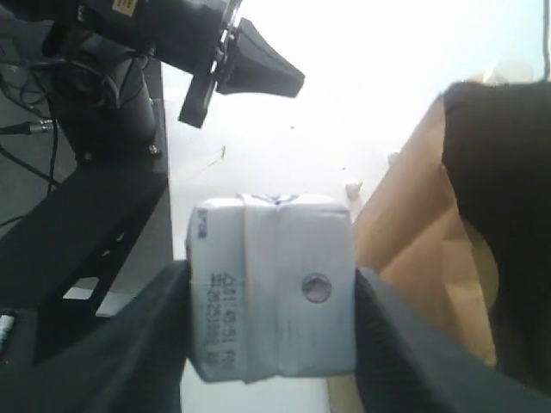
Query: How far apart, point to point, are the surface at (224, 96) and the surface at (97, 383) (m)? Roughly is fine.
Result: Around 0.56 meters, point to point.
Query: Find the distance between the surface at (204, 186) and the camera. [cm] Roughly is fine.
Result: Maybe 52 centimeters.
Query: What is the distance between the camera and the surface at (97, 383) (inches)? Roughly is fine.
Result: 3 inches, roughly.
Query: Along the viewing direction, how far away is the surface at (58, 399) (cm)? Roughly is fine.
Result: The camera is 6 centimeters from the surface at (58, 399).
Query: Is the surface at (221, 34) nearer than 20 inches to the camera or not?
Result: yep
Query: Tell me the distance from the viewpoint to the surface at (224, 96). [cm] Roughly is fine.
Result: Looks like 60 centimeters.
